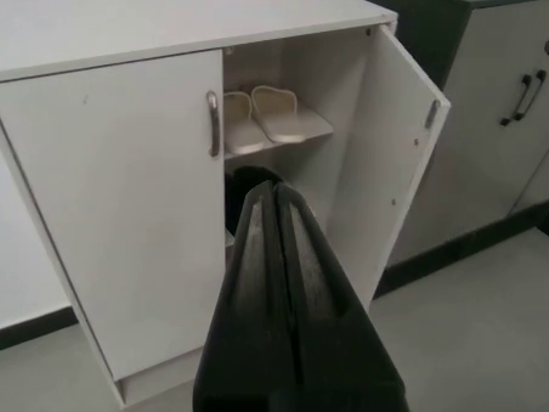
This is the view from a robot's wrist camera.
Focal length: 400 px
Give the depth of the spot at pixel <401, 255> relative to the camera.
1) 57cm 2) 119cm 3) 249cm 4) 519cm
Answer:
2) 119cm
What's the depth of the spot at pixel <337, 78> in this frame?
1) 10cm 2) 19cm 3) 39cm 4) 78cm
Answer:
4) 78cm
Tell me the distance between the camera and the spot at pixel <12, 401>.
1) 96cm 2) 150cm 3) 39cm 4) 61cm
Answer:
1) 96cm
